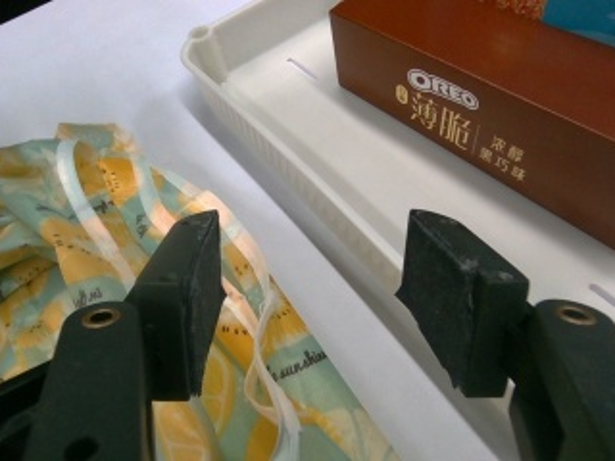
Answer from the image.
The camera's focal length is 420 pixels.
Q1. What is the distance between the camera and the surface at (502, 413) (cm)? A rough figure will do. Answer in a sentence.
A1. The camera is 16 cm from the surface at (502, 413).

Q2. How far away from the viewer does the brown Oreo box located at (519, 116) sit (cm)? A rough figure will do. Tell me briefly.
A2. Approximately 18 cm.

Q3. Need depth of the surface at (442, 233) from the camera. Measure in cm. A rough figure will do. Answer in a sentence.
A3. It's about 9 cm away.

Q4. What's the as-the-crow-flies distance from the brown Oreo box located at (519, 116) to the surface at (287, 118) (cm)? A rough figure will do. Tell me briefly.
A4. Around 14 cm.

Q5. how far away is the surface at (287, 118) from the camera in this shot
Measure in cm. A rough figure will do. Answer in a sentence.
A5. The surface at (287, 118) sits about 27 cm away.

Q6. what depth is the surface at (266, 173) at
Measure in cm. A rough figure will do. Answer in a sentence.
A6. It's about 25 cm away.

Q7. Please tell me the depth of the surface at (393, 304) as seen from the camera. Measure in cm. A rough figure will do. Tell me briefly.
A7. Looks like 19 cm.

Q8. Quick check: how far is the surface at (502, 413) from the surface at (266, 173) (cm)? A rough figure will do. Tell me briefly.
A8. About 17 cm apart.

